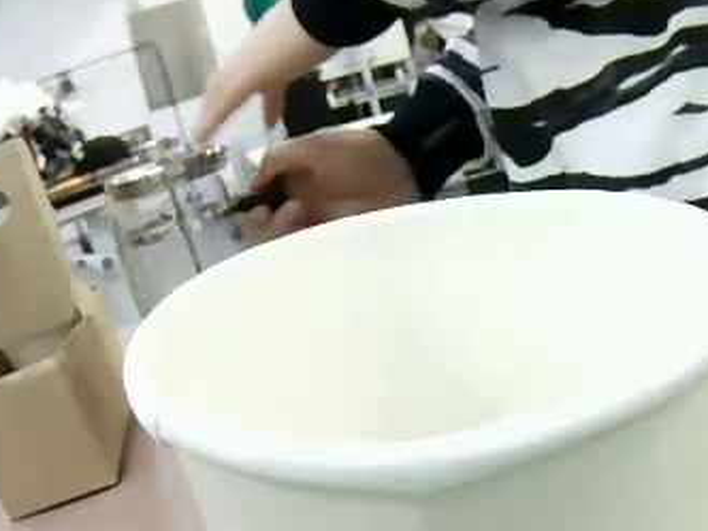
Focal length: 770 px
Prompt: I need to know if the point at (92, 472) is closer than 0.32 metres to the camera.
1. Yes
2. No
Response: 2

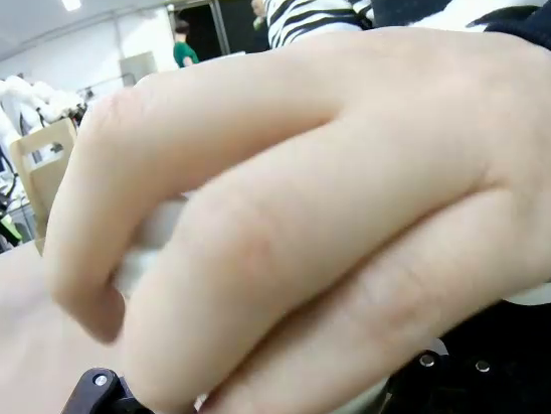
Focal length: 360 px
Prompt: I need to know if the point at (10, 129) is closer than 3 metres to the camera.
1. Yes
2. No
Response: 1

